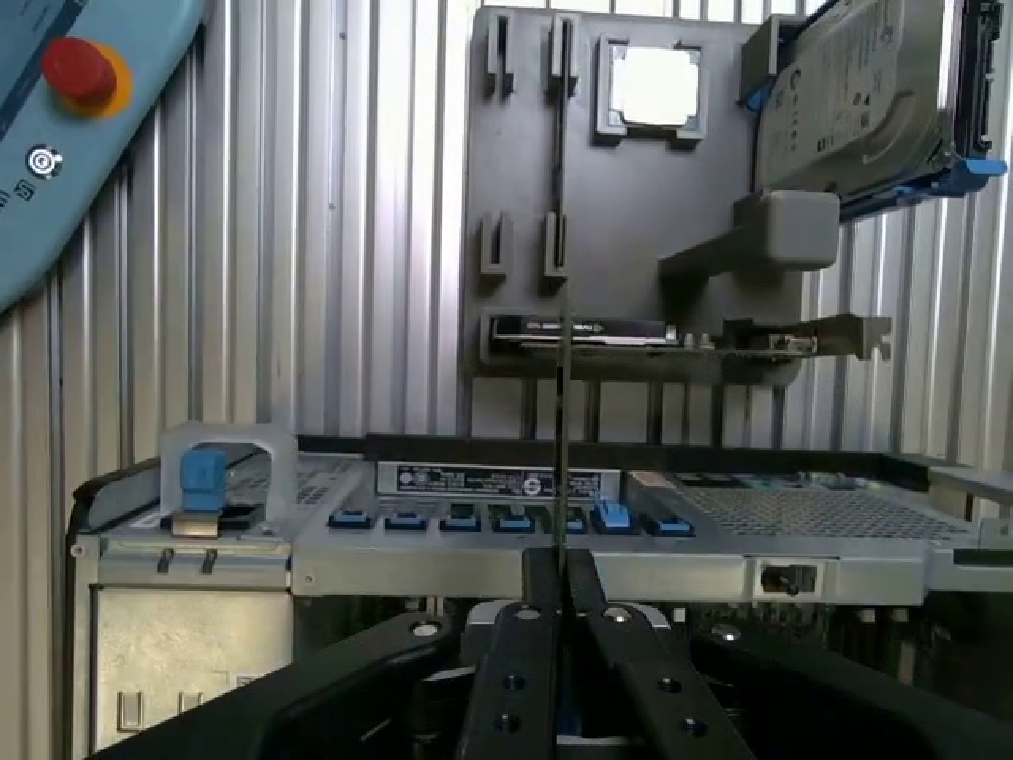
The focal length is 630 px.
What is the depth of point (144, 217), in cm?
36.0
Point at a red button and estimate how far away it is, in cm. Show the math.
Location: (79, 72)
Edge pixels: (58, 93), (99, 51)
Apparent span = √((99 − 58)² + (93 − 51)²) = 59 px
Physical span ≈ 2.9 cm
Distance from the camera = focal length × physical span ÷ apparent span = 630 × 2.9 ÷ 59 = 31.0 cm
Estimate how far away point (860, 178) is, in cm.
27.7
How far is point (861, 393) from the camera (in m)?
0.40
